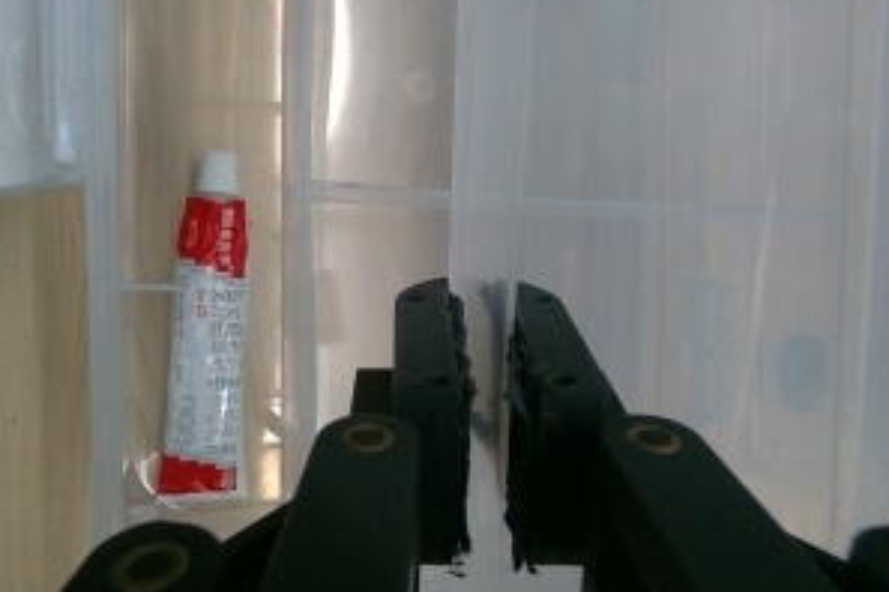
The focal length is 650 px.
How much length does the red-and-white tube have?
(A) 9 cm
(B) 13 cm
(C) 18 cm
-> B
How wide should I open the fingers to get around the red-and-white tube?
(A) 3 cm
(B) 5 cm
(C) 10 cm
-> A
I want the one farther from the camera, the white latch or the red-and-white tube.
(A) the white latch
(B) the red-and-white tube
-> B
